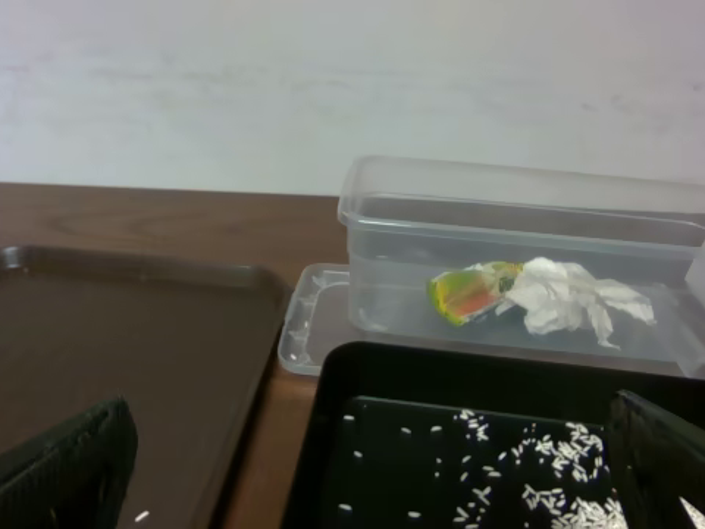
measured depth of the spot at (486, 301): 35.7 cm
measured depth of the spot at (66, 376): 33.0 cm
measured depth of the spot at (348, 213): 32.3 cm
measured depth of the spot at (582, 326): 35.1 cm
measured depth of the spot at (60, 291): 41.4 cm
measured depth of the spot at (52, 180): 61.3 cm
